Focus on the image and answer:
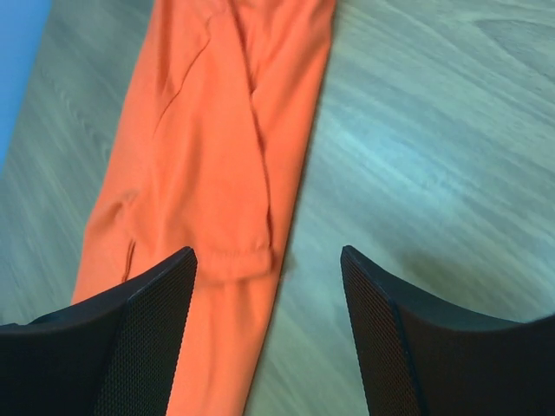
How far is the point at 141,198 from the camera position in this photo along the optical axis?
31.4cm

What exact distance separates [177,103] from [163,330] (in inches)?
8.92

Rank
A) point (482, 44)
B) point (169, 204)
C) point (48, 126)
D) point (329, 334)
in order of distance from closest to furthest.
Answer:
point (482, 44) → point (329, 334) → point (169, 204) → point (48, 126)

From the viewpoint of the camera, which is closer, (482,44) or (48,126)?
(482,44)

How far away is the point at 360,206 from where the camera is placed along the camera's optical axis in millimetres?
207

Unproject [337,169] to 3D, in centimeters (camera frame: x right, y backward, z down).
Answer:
(3.7, -21.7, -2.6)

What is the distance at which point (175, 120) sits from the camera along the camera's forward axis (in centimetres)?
28.9

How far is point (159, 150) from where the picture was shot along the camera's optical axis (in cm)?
29.8

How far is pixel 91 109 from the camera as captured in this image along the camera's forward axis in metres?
0.398

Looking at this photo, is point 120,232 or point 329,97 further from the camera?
point 120,232

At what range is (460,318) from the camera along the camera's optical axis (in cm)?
7.1

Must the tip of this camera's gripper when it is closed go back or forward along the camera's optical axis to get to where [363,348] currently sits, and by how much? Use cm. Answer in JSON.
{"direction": "back", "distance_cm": 3.6}

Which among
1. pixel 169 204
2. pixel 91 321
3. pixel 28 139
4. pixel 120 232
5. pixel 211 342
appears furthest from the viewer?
pixel 28 139

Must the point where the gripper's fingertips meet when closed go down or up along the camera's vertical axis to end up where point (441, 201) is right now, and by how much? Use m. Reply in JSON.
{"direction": "up", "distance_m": 0.024}

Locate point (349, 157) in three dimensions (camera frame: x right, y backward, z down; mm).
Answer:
(43, -212, -33)

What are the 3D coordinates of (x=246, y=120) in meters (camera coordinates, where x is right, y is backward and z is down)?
(-0.023, -0.243, -0.064)

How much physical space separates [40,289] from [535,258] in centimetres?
55.0

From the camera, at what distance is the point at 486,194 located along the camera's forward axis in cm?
16.9

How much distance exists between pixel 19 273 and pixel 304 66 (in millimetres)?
533

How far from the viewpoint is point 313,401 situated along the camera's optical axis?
221 mm

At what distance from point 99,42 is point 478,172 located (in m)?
0.418

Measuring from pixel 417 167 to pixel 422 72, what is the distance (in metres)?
0.053

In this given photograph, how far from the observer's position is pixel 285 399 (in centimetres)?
23.3

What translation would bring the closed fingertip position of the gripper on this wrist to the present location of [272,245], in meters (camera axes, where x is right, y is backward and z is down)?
(0.001, -0.083, 0.005)

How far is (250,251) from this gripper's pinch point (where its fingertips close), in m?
0.090

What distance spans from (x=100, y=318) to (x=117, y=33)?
39.2cm

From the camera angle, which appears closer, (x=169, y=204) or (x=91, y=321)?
(x=91, y=321)
